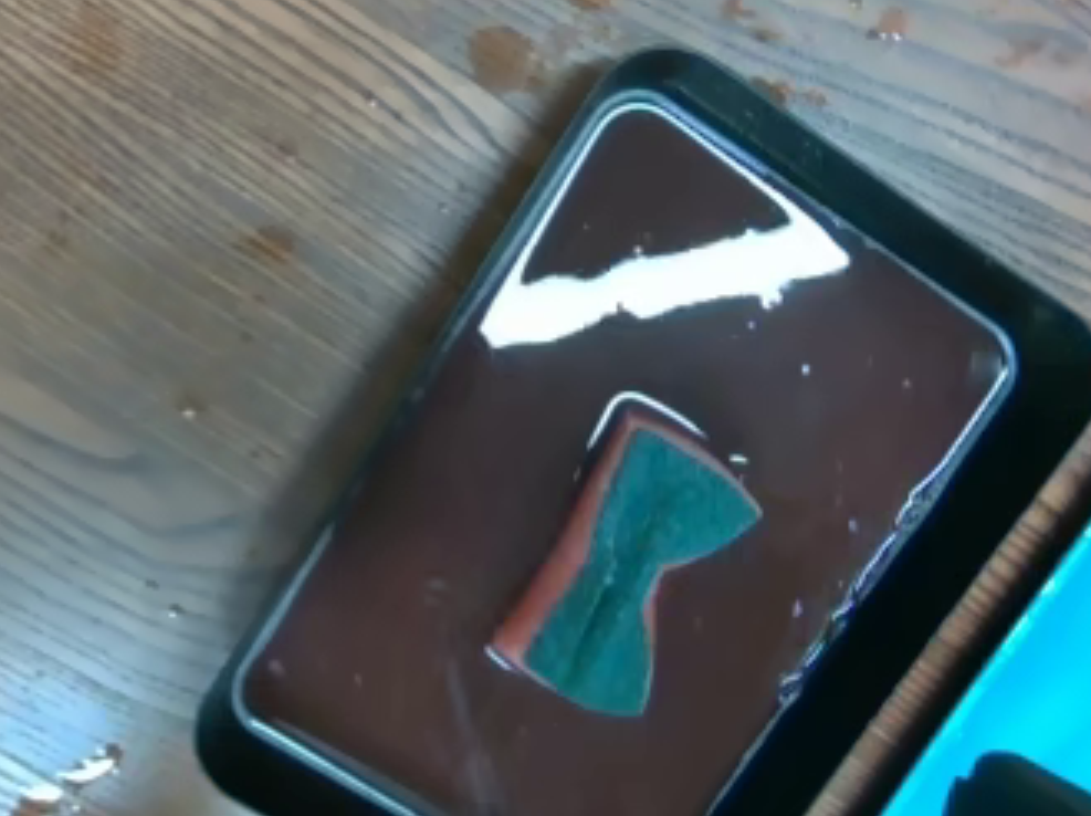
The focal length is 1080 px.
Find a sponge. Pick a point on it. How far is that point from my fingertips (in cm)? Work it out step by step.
Where the fingertips would meet: at (416, 801), depth ≈ 9.5 cm
Sponge: at (664, 505), depth ≈ 36.7 cm
Forward = object depth - fingertip depth = 36.7 - 9.5 = 27.2 cm
Right of the fingertips ≈ 8.1 cm
Down from the fingertips ≈ -0.4 cm
Straight-line distance = sqrt(forward^2 + right^2 + down^2) = sqrt(27.2^2 + 8.1^2 + (-0.4)^2) = 28.4 cm
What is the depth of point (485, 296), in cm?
35.5
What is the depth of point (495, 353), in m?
0.358
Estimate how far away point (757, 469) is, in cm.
36.7
